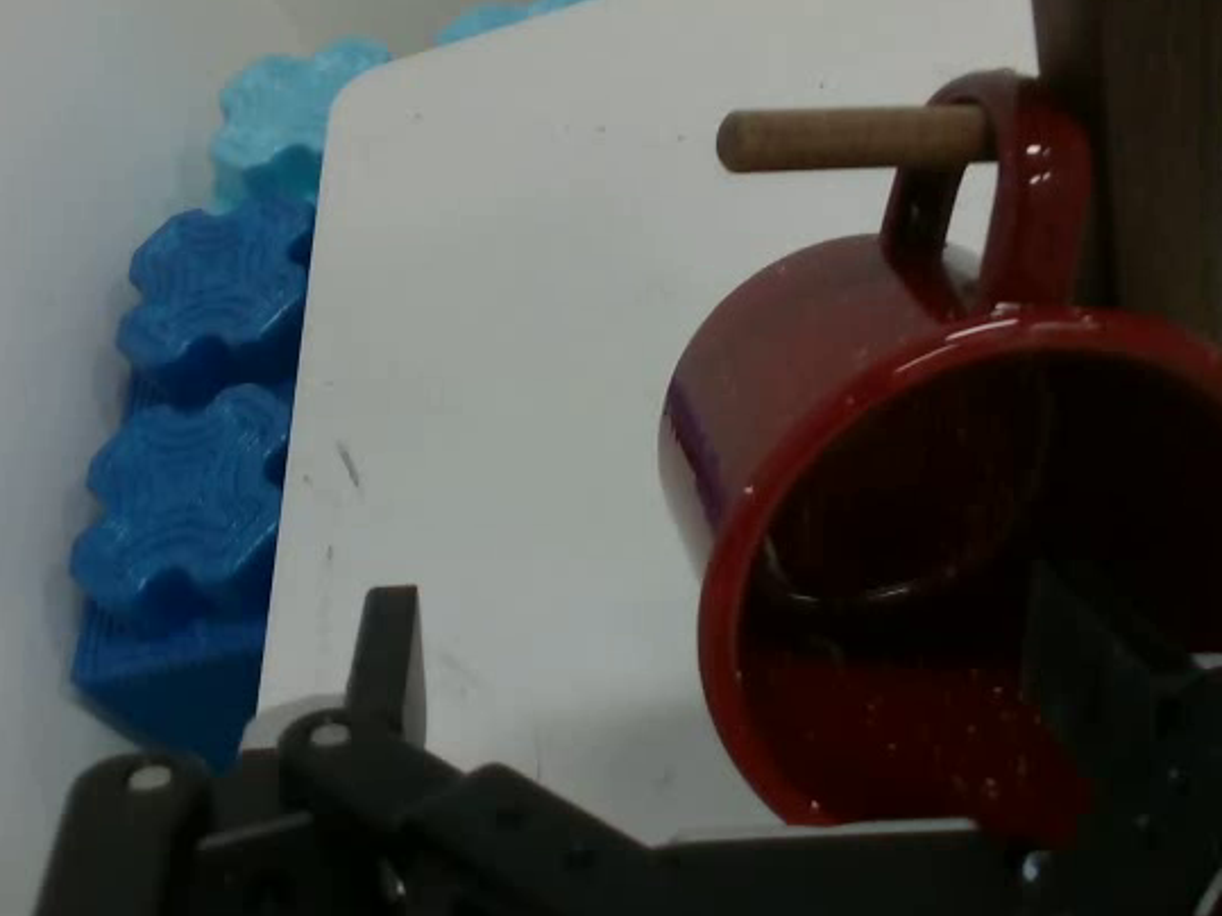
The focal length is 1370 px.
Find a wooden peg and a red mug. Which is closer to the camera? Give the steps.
Wooden peg: pixel (837, 134), depth ≈ 21.6 cm
Red mug: pixel (905, 545), depth ≈ 29.4 cm
Depths: 21.6 < 29.4
Closer: wooden peg
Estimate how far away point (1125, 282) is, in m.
0.24
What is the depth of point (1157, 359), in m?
0.20
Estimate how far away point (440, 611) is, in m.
0.55
